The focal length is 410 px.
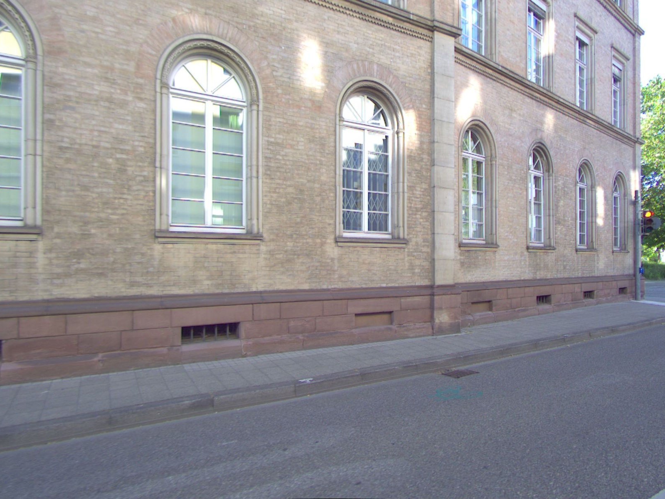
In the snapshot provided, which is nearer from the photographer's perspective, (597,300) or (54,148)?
(54,148)

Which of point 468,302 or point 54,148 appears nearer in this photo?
point 54,148

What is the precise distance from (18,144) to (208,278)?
2.86m

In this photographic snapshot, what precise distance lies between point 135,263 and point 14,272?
4.34 ft

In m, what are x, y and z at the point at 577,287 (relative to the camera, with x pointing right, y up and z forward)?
(7.71, -1.15, 12.75)

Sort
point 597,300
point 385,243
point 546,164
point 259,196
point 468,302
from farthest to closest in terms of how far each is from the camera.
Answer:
1. point 597,300
2. point 546,164
3. point 468,302
4. point 385,243
5. point 259,196

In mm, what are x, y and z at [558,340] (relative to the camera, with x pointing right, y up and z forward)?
(4512, -1742, 8099)

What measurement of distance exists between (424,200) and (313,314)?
3.21 meters

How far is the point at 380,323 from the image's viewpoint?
296 inches

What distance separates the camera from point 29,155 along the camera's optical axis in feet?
16.8

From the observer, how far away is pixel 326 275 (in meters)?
7.07

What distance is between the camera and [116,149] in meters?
5.55

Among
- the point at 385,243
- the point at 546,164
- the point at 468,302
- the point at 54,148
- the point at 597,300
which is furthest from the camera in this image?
the point at 597,300

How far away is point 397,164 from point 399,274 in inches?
80.3

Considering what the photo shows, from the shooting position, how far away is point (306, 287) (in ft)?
22.6

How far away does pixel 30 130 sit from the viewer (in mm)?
5123

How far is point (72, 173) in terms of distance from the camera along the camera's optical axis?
209 inches

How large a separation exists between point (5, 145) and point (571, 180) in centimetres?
1383

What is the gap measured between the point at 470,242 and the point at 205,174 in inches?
237

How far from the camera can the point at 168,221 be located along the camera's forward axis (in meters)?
6.09

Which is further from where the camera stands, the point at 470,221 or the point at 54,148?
the point at 470,221

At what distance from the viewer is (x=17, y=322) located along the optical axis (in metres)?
4.99

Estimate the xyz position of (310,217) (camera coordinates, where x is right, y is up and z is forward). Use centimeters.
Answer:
(-37, 52, 693)
